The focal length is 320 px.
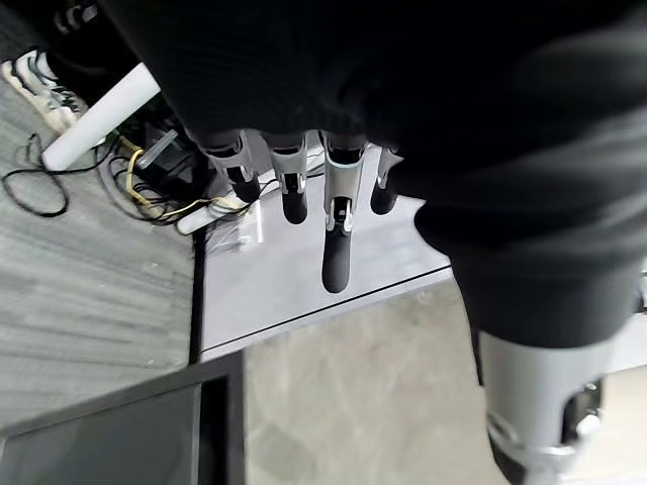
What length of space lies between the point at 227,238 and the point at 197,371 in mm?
703

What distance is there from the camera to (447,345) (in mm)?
184

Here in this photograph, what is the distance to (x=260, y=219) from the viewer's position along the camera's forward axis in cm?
90.2

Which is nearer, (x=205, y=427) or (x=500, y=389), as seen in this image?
(x=500, y=389)

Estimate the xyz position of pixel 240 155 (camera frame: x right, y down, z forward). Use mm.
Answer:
(-36, -44, 128)

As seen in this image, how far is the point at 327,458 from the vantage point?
0.627 ft

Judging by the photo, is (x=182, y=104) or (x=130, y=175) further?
(x=130, y=175)

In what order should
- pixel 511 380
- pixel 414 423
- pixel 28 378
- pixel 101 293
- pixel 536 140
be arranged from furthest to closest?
pixel 101 293, pixel 28 378, pixel 414 423, pixel 511 380, pixel 536 140

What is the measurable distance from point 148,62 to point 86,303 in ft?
2.827

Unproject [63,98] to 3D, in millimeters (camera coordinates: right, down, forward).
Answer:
(-619, -384, 726)

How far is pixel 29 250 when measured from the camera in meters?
0.669

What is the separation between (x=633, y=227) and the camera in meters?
0.049

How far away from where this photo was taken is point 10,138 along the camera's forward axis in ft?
2.277

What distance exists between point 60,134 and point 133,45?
3.085 feet

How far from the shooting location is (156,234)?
3.149 feet

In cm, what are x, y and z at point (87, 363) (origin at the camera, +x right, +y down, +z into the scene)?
(-53.5, 22.2, 69.7)

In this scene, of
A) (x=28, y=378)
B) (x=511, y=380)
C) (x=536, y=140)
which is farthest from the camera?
(x=28, y=378)

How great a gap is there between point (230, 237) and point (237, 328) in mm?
269

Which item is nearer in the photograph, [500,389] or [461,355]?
[500,389]

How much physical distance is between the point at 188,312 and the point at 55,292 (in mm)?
345

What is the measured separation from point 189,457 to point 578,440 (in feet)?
0.815

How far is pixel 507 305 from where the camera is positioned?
0.061 m

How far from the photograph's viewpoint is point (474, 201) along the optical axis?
0.055 metres
